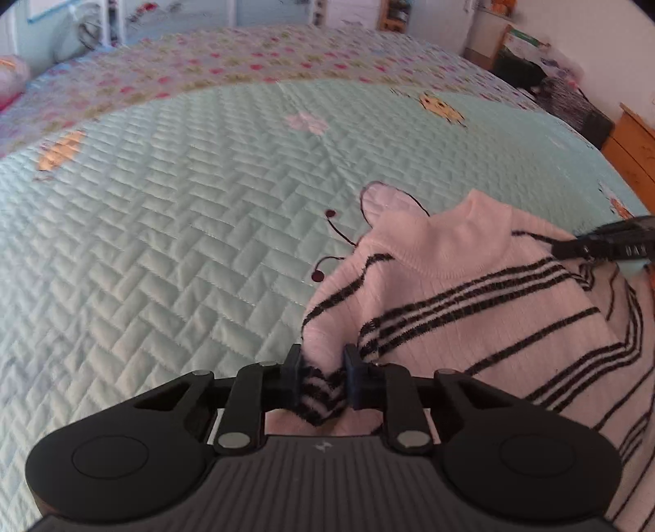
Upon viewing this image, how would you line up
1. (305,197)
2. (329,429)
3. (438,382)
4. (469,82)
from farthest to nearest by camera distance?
(469,82), (305,197), (329,429), (438,382)

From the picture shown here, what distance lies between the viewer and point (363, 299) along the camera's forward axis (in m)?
0.17

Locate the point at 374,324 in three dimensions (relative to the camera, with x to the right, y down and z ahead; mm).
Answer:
(25, 26, 156)

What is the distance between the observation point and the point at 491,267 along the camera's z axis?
208 mm

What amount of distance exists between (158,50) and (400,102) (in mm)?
749

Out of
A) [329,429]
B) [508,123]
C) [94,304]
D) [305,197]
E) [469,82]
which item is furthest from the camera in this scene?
[469,82]

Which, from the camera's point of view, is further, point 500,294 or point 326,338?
point 500,294

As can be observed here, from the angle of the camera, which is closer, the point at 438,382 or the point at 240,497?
the point at 240,497

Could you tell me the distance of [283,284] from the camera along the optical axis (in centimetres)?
19.1

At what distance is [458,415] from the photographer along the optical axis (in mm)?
65

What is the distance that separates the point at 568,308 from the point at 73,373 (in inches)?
14.50

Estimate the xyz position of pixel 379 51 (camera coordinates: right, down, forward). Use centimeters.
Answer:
(14.4, -60.5, 65.4)

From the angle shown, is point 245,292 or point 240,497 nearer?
point 240,497

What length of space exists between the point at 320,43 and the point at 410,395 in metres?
0.86

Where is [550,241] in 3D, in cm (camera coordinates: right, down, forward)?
(21.9, -3.2, 23.7)

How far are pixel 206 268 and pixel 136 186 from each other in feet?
0.43

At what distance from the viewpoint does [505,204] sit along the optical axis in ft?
0.83

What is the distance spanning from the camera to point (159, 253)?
0.19 m

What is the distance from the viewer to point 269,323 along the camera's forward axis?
17.4 cm

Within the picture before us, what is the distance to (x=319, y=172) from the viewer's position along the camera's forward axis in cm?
26.4

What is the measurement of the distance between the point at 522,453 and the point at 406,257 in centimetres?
15.7

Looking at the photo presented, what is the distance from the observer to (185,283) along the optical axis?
18.3cm

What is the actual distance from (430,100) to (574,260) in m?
0.36
